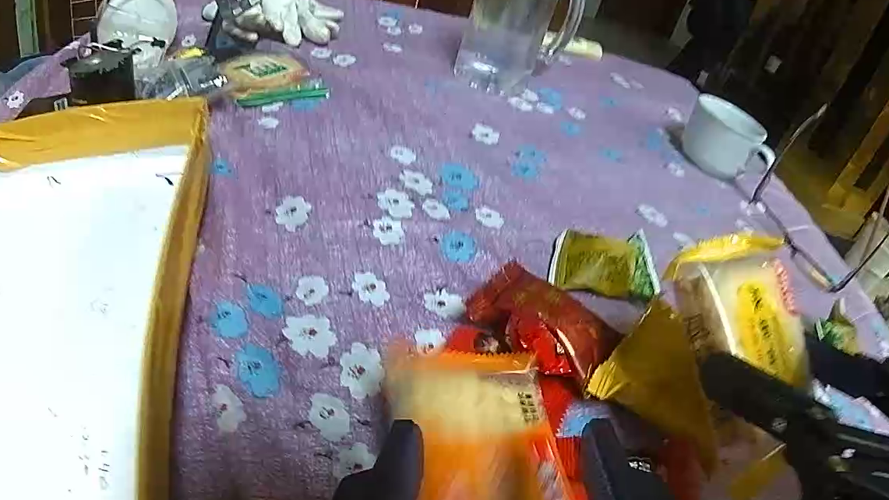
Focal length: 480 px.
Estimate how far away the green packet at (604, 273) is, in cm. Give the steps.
Physical size ≈ 3.6 cm
Edges: (600, 296), (612, 237)
Apparent size = √((612 - 600)² + (296 - 237)²) = 60 px
Distance = focal length × physical size / apparent size = 480 × 3.6 / 60 = 28.8 cm
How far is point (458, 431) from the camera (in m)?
0.14
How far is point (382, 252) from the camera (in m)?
0.25
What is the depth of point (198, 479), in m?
0.15
